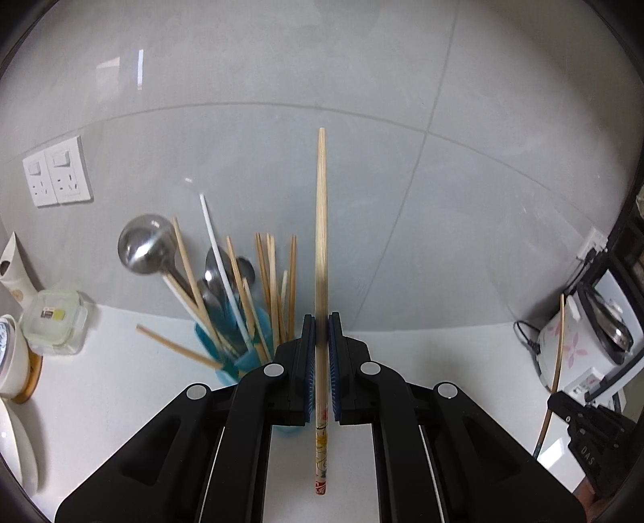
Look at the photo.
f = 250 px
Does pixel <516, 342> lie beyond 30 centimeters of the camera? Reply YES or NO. YES
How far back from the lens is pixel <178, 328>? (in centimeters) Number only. 37.3
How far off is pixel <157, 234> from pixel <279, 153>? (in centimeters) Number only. 14.0
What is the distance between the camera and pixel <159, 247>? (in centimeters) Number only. 19.7
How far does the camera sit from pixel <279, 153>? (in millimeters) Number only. 214
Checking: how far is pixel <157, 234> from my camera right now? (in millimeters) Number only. 199
